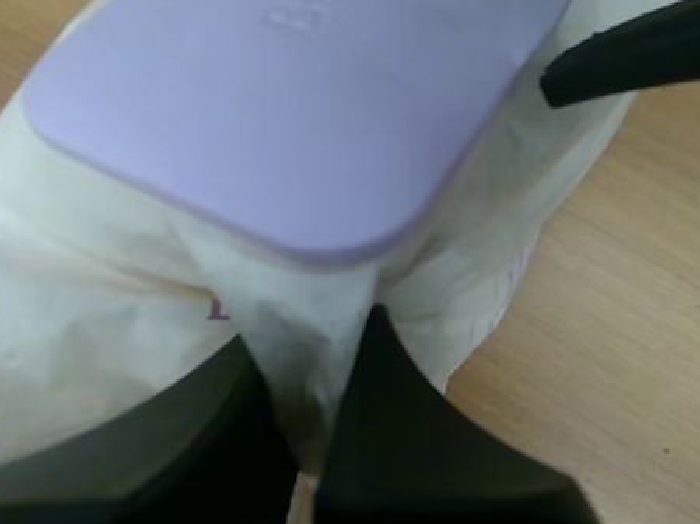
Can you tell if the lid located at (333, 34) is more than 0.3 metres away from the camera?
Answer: Nope
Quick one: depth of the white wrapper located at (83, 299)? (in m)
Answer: 0.126 metres
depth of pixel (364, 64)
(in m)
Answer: 0.102 metres
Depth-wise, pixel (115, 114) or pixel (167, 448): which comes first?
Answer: Pixel (167, 448)
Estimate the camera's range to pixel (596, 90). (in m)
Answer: 0.089 metres
